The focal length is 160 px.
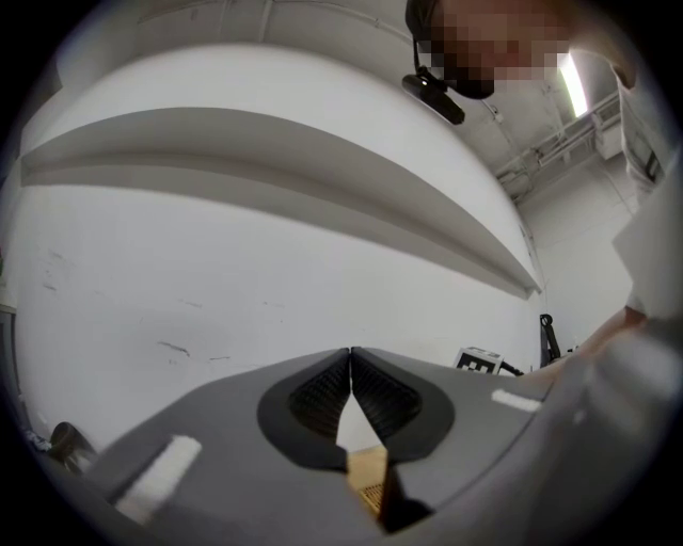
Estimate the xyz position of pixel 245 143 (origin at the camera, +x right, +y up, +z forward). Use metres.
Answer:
(-0.257, 0.338, 0.310)

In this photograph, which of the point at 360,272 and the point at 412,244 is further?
the point at 412,244

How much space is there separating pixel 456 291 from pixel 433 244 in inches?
8.68

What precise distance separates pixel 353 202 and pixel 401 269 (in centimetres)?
26.4

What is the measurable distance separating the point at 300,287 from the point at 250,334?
146mm

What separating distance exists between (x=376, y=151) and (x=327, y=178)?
162 millimetres

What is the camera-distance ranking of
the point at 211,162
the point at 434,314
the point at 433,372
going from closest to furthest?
1. the point at 433,372
2. the point at 211,162
3. the point at 434,314

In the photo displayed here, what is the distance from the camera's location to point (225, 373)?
0.785 ft

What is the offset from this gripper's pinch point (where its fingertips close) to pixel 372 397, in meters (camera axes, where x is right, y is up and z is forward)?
(0.009, -0.023, -0.027)

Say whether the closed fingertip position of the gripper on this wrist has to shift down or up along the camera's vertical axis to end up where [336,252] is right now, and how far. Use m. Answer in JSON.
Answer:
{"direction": "up", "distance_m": 0.108}

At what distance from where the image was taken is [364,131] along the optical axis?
14.17 inches

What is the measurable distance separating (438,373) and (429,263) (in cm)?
56.9

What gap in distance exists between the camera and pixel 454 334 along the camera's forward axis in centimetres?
52.6

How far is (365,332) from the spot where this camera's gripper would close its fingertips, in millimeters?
298

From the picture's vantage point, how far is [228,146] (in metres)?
0.310

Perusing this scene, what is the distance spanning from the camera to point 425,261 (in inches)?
21.75

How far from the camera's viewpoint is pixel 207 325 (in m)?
0.252

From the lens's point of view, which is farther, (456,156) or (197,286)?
(456,156)

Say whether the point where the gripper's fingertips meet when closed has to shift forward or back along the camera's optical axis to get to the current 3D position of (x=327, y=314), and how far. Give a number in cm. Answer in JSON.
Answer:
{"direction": "forward", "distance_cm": 25.3}

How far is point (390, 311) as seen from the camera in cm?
43.3

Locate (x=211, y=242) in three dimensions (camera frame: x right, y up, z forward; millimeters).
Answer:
(-297, 68, 296)

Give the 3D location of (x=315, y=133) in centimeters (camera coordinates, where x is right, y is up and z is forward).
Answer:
(-6.8, 32.3, 30.0)

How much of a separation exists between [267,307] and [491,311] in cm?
108.5

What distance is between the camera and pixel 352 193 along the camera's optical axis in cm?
48.6

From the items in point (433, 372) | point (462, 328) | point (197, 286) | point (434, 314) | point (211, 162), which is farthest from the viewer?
point (462, 328)

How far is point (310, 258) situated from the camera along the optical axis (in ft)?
1.255
